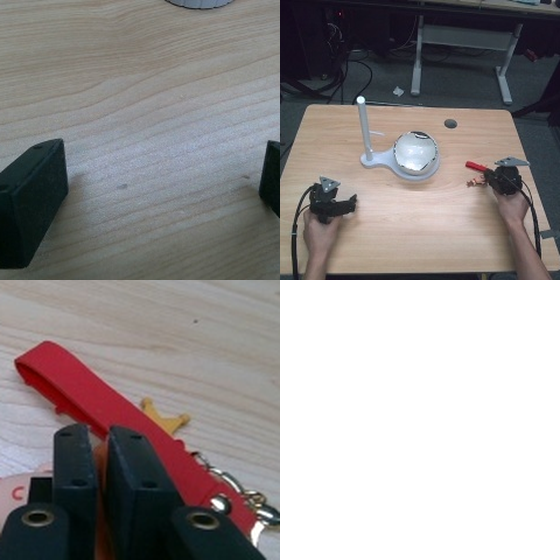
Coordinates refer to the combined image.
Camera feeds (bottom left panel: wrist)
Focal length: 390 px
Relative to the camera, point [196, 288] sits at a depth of 21.6 cm.
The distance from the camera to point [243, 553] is 6.7 cm.
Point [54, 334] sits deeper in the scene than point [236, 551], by 11.2 cm.
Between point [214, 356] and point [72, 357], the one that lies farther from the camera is point [214, 356].
